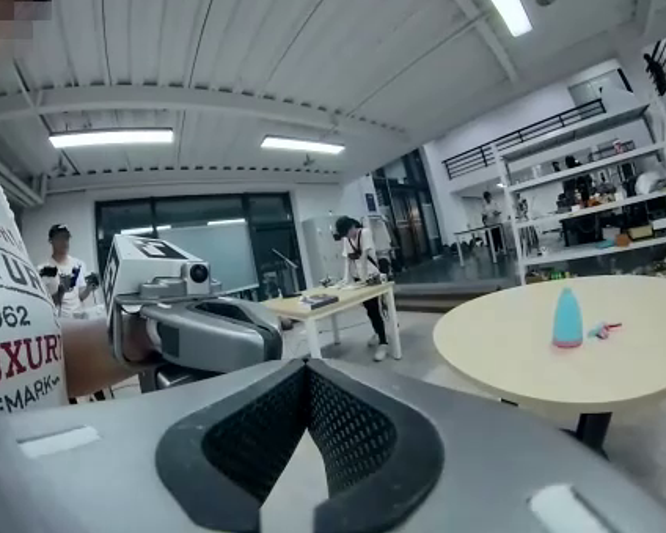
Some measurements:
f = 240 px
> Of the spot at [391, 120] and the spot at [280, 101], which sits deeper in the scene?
spot at [391, 120]
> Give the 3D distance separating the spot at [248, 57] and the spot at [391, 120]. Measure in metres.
2.27
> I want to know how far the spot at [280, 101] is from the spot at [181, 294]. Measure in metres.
2.73
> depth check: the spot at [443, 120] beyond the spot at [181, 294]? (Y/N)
Y
